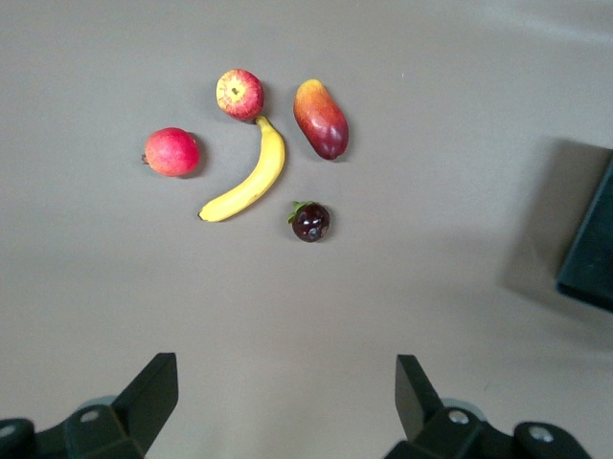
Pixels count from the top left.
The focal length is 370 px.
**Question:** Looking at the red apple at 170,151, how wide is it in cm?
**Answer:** Maybe 7.6 cm.

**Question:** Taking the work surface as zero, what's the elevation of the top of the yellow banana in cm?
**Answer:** Its top is 3.8 cm up.

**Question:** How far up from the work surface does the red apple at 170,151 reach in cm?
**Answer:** It's 6.6 cm tall.

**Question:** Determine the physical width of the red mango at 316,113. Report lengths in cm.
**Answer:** About 6.1 cm.

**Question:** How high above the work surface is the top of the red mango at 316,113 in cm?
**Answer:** Its top is 5.4 cm up.

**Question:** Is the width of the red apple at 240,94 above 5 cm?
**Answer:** Yes

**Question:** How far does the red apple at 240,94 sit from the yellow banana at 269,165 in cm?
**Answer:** Around 11.0 cm.

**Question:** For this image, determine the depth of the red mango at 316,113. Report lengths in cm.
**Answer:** 53.6 cm, roughly.

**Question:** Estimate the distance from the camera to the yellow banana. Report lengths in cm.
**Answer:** Close to 56.7 cm.

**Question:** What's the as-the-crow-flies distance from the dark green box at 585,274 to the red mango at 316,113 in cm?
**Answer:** 48.9 cm

